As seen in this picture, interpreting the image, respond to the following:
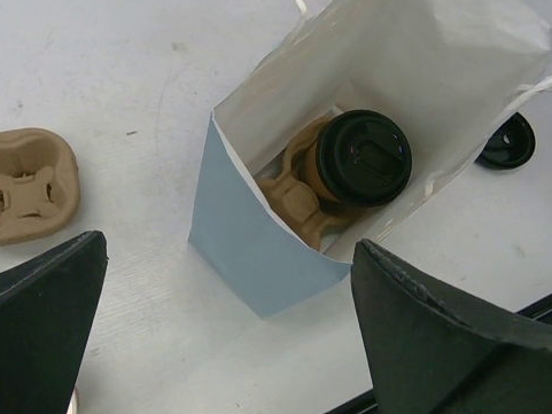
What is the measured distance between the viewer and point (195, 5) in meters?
0.563

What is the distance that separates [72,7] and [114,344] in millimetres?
397

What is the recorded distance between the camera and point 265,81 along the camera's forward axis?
0.897ft

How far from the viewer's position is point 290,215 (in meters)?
0.454

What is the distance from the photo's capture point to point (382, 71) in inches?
16.03

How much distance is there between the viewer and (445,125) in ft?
1.272

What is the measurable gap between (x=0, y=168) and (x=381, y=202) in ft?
1.182

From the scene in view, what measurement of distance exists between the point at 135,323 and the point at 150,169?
163mm

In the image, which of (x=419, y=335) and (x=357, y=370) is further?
(x=357, y=370)

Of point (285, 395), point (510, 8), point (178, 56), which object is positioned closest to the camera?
point (510, 8)

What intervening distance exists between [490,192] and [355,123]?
0.269m

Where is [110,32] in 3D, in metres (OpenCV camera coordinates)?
(-0.199, -0.210, 0.522)

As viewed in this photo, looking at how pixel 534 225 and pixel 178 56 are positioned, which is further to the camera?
pixel 534 225

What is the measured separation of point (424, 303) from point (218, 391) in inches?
15.08

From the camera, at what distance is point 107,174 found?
469 millimetres

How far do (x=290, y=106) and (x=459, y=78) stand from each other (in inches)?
5.09

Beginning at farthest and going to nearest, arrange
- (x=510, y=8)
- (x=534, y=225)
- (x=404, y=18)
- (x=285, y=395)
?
(x=534, y=225) > (x=285, y=395) > (x=404, y=18) > (x=510, y=8)

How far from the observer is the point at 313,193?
0.458 meters

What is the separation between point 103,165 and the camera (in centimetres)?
47.1

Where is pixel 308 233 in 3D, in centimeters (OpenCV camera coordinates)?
(3.2, 2.7, 46.3)

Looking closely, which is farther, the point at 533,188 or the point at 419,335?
the point at 533,188

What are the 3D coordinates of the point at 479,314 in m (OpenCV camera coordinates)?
(0.038, 0.020, 0.088)

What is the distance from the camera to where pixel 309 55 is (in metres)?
0.301
